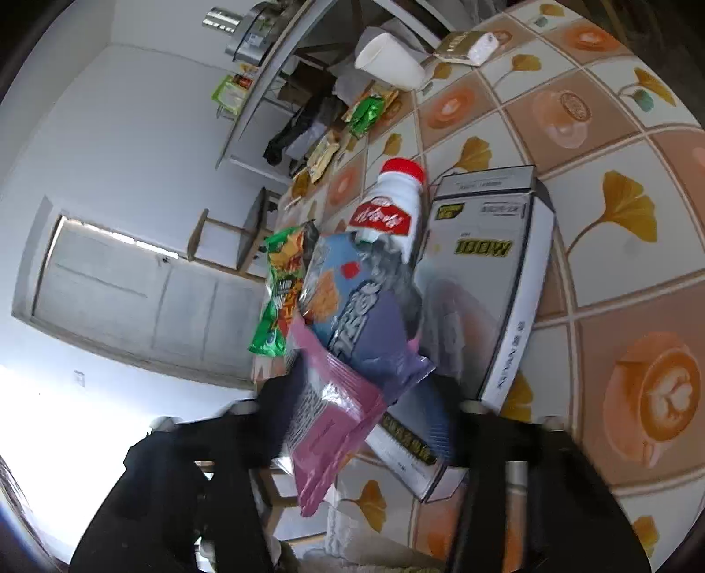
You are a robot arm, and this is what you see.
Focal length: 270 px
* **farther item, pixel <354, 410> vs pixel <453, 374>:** pixel <453, 374>
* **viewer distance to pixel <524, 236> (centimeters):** 12.1
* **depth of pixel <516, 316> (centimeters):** 11.8
